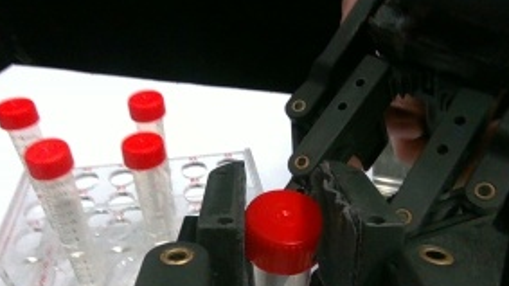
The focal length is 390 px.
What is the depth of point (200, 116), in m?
0.448
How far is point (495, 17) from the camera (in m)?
0.111
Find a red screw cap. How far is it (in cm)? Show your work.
Location: (17, 114)
Opposite edges: (13, 100), (20, 128)
Size in the image = √((20 − 13)² + (128 − 100)²) = 29 px
Real size ≈ 1.7 cm
Distance from the camera = focal length × real size / size in the image = 390 × 1.7 / 29 = 22.9 cm
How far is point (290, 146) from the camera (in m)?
0.404
